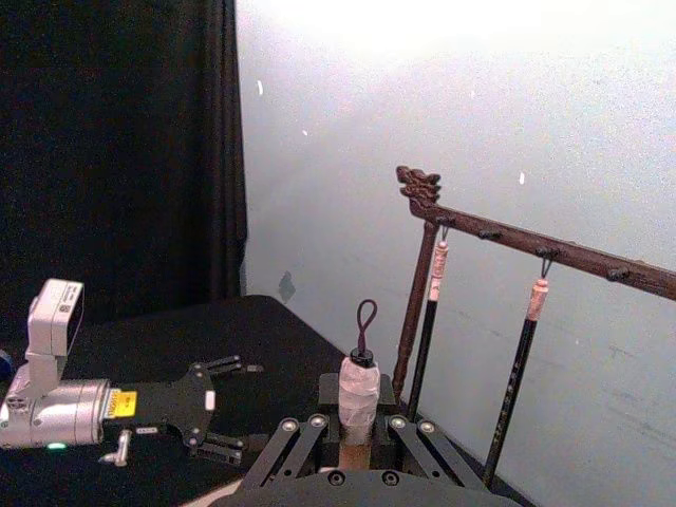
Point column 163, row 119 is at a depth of 866 mm.
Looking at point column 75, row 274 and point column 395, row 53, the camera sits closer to point column 395, row 53.
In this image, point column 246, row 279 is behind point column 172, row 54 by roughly 206 mm.
